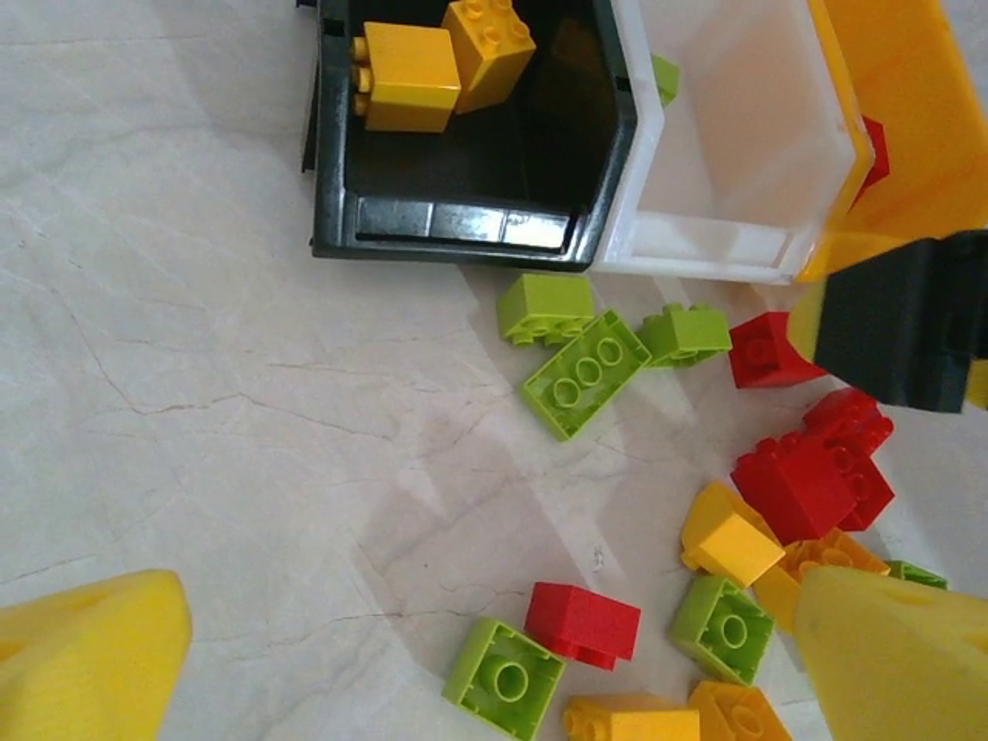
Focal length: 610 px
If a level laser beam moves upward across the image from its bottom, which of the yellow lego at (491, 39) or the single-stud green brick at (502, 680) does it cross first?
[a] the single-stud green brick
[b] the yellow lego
[a] the single-stud green brick

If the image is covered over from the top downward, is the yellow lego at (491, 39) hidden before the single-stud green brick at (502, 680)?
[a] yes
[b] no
[a] yes

